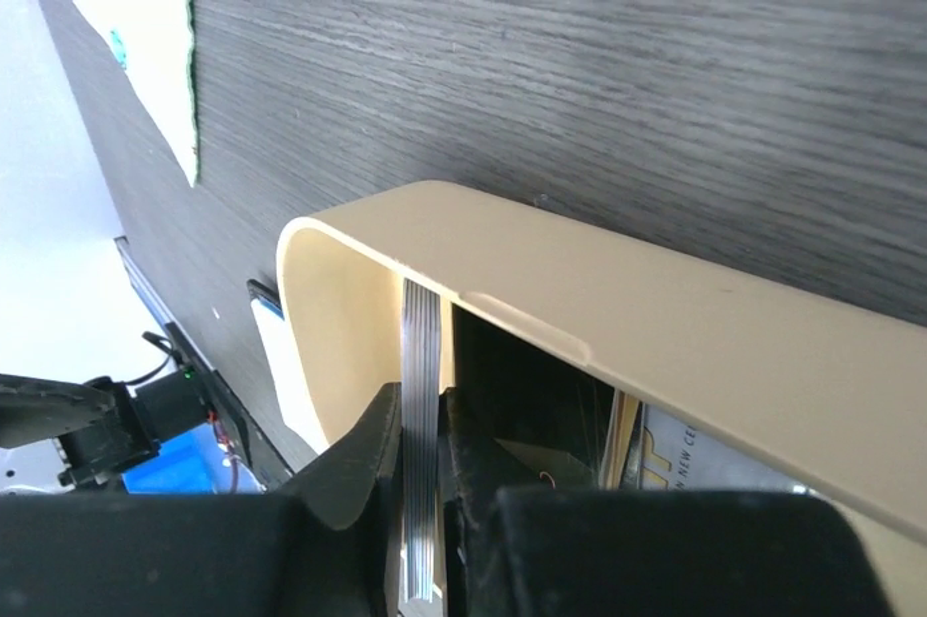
<question>Determine how far the end effector tips are from the beige tray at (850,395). Answer in m. Leave out the unit.</question>
<answer>0.098</answer>
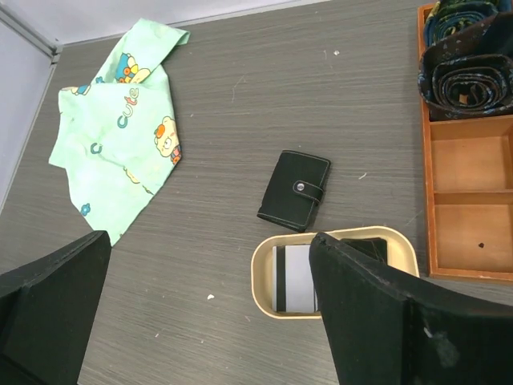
<question>Determine how far the end effector tips are from the black card holder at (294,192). Answer in m. Leave out the unit.</question>
<answer>0.344</answer>
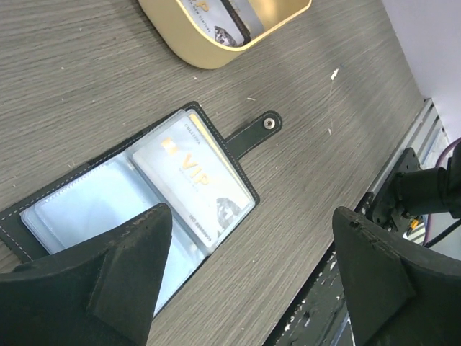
<question>Determine how far the end effector tips are from the white credit card at (176,155). Answer in m. Leave out the unit.</question>
<answer>0.096</answer>
